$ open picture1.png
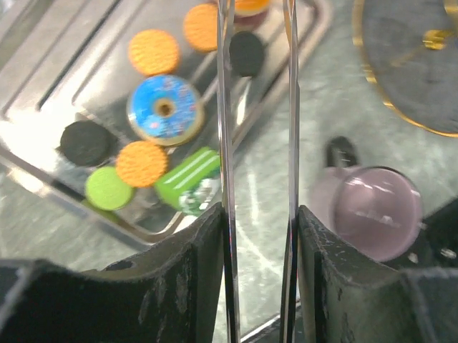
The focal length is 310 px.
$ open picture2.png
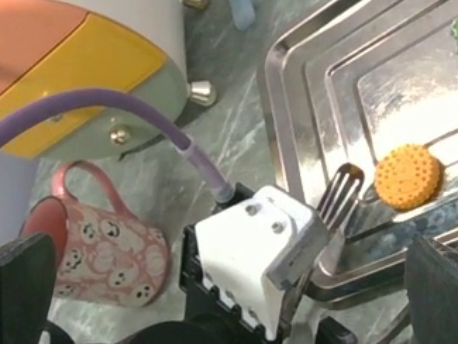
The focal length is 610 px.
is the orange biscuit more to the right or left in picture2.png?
Right

